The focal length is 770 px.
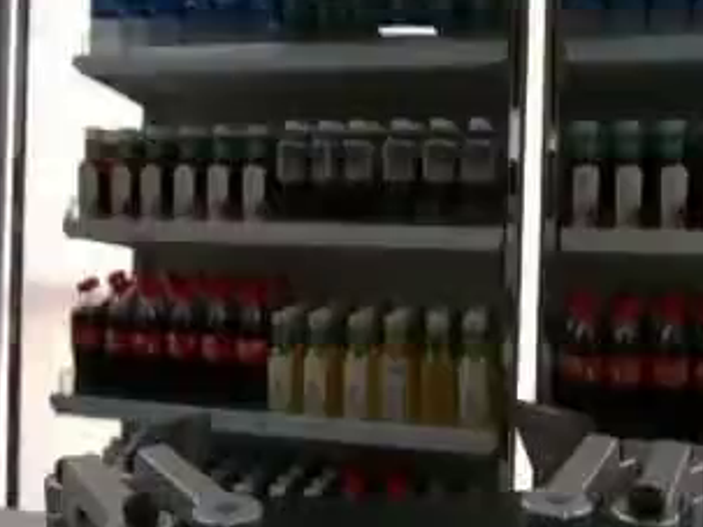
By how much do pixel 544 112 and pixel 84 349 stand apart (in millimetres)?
1008

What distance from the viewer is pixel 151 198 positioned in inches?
61.32

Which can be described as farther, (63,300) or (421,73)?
(63,300)

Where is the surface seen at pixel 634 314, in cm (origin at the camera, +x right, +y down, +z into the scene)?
(49.4, 8.9, 134.1)

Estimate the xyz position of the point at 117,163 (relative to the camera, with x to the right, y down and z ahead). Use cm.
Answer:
(-48.3, -20.5, 158.2)

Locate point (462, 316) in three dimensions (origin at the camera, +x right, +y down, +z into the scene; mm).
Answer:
(209, 100, 1445)

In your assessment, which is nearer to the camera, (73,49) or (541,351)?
(541,351)

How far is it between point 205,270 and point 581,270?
87.0 cm

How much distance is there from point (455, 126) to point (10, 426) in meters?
1.03

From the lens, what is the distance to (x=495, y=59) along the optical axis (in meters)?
1.42

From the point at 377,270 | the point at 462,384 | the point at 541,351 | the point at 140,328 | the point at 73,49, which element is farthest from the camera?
the point at 73,49

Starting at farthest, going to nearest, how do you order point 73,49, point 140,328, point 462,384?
point 73,49, point 140,328, point 462,384

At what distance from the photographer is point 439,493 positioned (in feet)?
4.86

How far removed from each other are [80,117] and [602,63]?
1.57 m

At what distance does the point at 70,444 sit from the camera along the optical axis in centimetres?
229.4

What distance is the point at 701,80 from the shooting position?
4.572 ft

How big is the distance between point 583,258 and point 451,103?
0.43 m

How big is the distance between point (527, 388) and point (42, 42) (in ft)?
6.07

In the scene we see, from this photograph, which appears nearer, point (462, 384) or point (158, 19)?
point (462, 384)

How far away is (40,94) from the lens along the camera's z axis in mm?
2319

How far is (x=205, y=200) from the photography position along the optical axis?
5.095 ft

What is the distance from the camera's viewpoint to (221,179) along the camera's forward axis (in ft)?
5.00

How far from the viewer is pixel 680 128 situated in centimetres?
133.7
